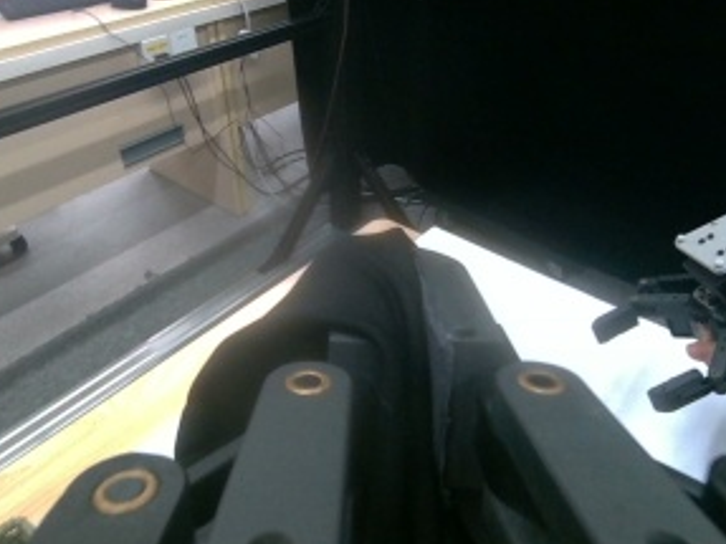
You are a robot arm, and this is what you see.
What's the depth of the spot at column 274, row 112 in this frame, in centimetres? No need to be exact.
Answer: 192
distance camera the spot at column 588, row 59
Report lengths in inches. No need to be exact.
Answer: 47
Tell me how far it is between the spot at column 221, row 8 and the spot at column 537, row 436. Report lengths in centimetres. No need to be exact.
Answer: 173
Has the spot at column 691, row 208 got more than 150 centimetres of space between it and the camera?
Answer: no
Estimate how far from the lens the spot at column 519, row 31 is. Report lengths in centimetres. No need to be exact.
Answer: 129
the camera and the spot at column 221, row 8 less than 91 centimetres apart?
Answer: no
